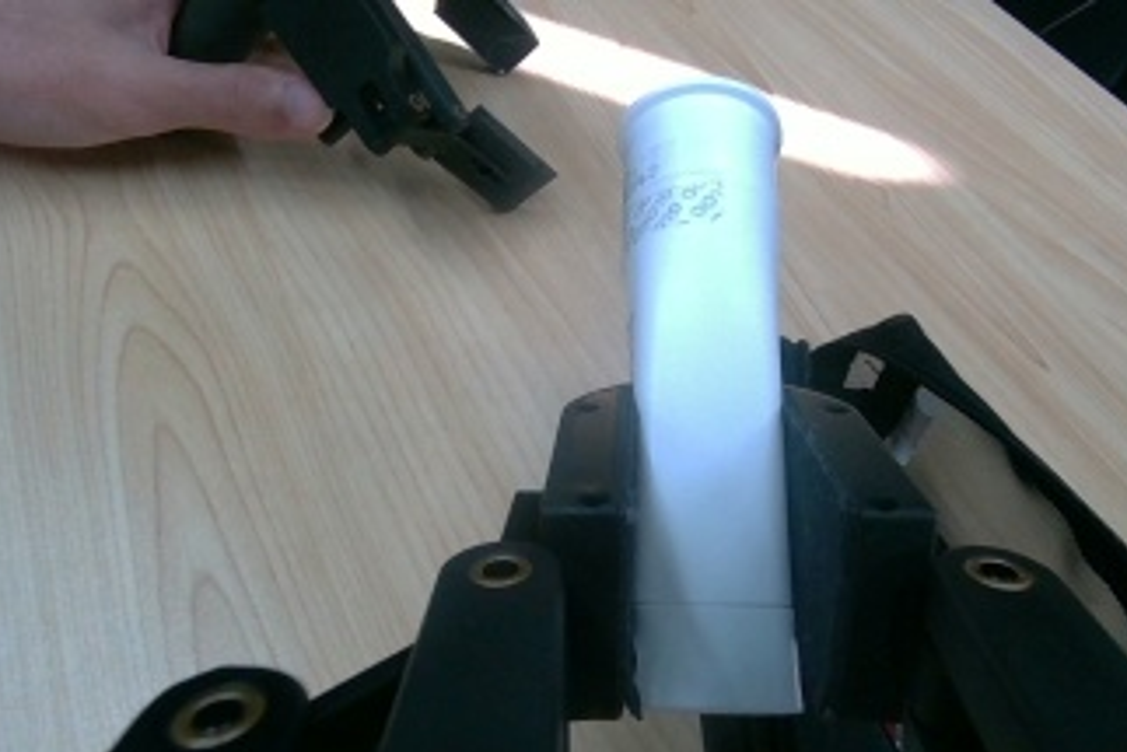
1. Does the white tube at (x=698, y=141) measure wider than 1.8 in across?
No
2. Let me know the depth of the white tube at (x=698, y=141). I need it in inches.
Estimated at 4.8 in.
